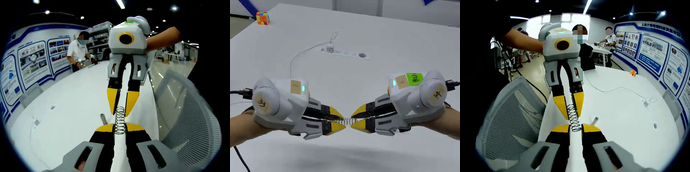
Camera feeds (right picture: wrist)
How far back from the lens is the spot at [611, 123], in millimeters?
259 mm.
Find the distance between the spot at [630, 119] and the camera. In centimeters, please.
Looks like 27.2 cm.
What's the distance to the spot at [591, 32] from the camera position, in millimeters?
I'd say 3414 mm.
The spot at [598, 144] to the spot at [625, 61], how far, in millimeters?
They're about 3601 mm apart.
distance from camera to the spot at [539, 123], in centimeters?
It's about 26.6 cm away.
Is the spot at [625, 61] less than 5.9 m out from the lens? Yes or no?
Yes
